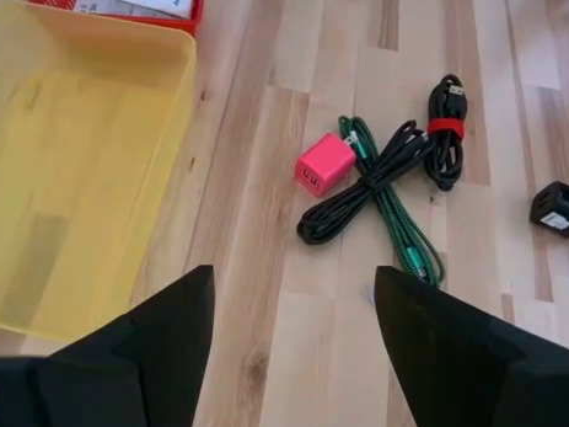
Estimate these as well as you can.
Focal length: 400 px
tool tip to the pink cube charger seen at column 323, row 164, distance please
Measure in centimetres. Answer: 23 centimetres.
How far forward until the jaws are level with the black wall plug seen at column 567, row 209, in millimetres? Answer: 211 millimetres.
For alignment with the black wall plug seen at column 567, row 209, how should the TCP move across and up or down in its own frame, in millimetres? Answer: 241 millimetres right; 51 millimetres down.
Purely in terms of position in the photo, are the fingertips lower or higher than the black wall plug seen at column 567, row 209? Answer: Lower.
